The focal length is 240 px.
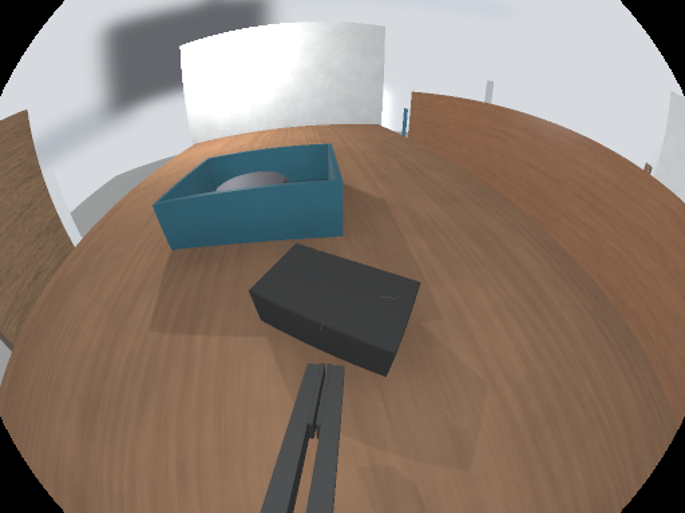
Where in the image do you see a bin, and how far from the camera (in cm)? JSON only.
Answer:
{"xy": [256, 203], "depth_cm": 18.7}

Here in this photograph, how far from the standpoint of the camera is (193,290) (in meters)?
0.162

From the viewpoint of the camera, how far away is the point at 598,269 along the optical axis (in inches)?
8.95

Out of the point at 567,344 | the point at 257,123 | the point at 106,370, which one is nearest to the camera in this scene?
the point at 106,370

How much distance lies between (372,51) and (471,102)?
44.0 centimetres

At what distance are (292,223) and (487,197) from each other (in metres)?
0.294

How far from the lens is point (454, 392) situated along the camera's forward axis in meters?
0.106

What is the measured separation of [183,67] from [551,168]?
3.719 feet

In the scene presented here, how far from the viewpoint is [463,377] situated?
112mm

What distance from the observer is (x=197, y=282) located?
169mm

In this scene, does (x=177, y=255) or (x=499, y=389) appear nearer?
(x=499, y=389)

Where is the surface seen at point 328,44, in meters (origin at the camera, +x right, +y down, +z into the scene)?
(-0.050, -0.751, 0.593)

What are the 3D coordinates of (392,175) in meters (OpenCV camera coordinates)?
(0.079, -0.127, 0.349)

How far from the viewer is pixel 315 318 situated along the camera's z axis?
11.1cm

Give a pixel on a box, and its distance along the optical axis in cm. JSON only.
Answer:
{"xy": [337, 306], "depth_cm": 11.7}

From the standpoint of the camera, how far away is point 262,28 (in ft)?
1.663

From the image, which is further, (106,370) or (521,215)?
(521,215)

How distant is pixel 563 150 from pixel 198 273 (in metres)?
0.577

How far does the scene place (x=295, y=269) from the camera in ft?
0.454
